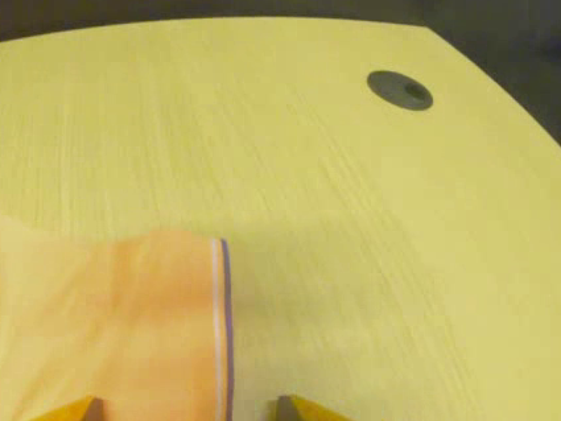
The surface at (75, 122) — depth? A rough figure will do. Reply in plain English.
Answer:
In camera coordinates, the surface at (75, 122) has a depth of 24 cm.
Is distance camera to the surface at (247, 148) smaller than 10 cm? (yes/no)
Answer:
no
At what distance from the camera does the surface at (44, 136) appear? A rough figure will do. Reply in plain English.
Answer:
The distance from the camera to the surface at (44, 136) is 23 cm.
How far is the surface at (78, 53) from me, looking through this camera? A rough figure will do. Reply in plain English.
Answer:
The distance from the camera to the surface at (78, 53) is 30 cm.
Which one is more distant from the lens: the surface at (118, 180) or the surface at (45, 277)? Reply in plain English.
Answer:
When the surface at (118, 180) and the surface at (45, 277) are compared by camera distance, the farther is the surface at (118, 180).
